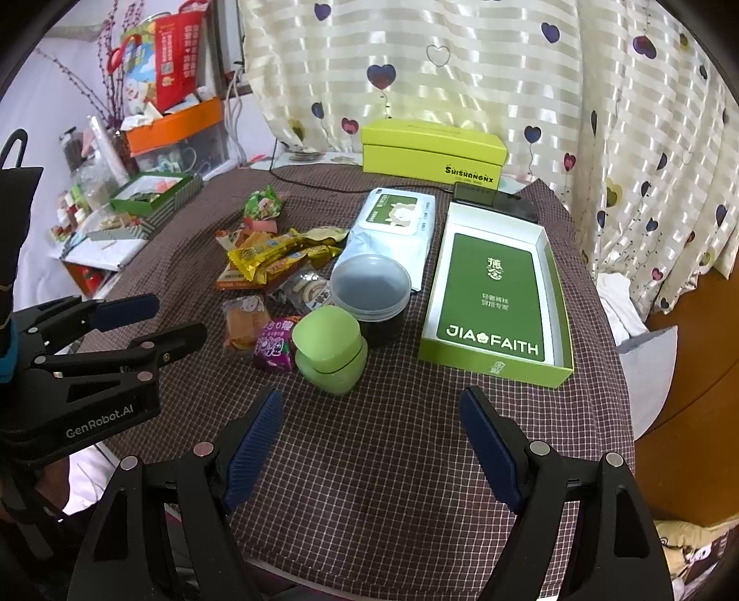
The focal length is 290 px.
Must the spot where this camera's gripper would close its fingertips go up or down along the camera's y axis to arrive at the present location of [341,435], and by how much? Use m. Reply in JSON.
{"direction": "down", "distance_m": 0.062}

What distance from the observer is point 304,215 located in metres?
0.418

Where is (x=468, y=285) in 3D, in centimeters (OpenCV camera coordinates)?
(11.6, -3.3, 31.6)

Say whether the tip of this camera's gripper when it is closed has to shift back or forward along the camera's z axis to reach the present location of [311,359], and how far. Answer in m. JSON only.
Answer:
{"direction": "forward", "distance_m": 0.066}

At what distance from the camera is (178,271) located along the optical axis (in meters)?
0.347

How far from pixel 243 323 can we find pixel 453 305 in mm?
219

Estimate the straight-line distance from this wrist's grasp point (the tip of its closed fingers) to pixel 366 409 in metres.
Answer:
0.111

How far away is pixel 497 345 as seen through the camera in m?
0.263

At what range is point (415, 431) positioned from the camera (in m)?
0.215

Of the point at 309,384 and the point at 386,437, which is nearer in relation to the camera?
the point at 386,437

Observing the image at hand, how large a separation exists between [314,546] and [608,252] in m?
0.846

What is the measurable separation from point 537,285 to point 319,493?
0.334m

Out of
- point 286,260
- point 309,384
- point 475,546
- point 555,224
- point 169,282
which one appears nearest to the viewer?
point 475,546

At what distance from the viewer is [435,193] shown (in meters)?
0.470

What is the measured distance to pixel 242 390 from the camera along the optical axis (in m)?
0.241

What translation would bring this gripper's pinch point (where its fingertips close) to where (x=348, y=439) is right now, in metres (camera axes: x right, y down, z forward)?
(-0.018, 0.065, 0.083)

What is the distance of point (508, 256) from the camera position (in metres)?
0.351

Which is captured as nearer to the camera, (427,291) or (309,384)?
(309,384)

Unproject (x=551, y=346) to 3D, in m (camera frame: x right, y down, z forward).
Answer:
(0.195, 0.035, 0.257)

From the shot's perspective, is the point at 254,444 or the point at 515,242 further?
the point at 515,242

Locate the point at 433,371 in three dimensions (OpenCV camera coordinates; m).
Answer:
(0.060, 0.052, 0.252)

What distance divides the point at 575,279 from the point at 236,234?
467 mm

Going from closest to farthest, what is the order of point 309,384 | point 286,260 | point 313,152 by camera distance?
point 309,384, point 286,260, point 313,152

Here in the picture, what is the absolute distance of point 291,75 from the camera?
0.465 metres

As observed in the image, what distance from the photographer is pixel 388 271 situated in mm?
250

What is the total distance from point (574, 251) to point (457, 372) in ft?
1.076

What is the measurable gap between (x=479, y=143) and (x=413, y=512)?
1.799ft
